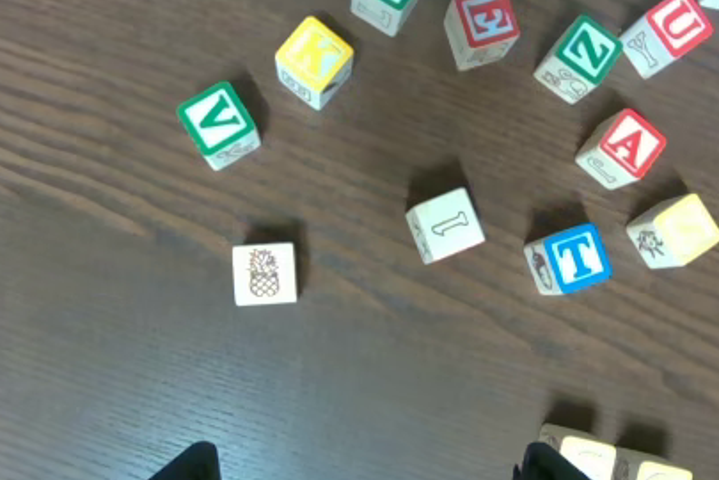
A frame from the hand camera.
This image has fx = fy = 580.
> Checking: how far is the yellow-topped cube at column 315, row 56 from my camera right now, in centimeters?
Around 29.6 centimeters
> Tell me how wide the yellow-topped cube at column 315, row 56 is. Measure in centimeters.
Around 3.4 centimeters
